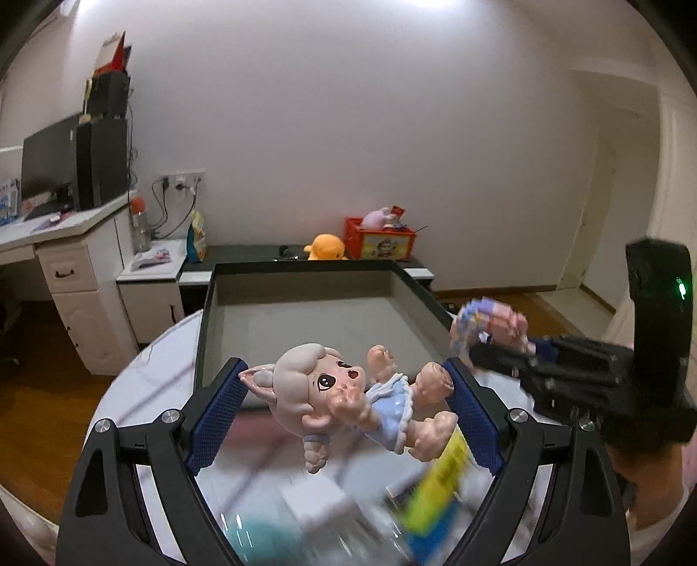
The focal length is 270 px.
the surface at (450,146) minus the shallow dark-rimmed box located at (209,314) depth (centimeters)	105.4
the doll figurine located at (349,401) depth value (centimeters)	8.6
sensor-to-surface at (518,285) distance (centimeters)	218.4
the surface at (250,413) depth (from camera) (centimeters)	17.2
